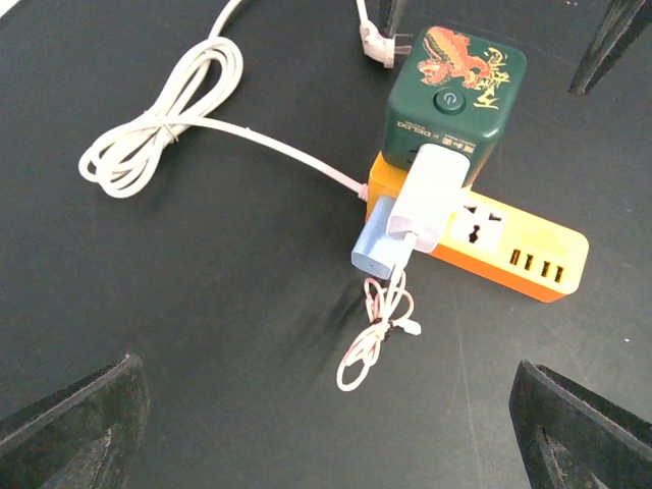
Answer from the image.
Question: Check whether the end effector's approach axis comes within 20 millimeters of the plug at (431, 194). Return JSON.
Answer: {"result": false}

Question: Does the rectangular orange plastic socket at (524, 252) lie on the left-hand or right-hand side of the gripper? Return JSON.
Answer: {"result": "right"}

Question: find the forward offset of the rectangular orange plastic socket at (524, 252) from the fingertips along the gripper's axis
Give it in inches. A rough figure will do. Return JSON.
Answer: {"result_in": 7}

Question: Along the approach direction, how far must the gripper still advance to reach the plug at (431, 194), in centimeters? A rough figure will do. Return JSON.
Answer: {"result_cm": 11}

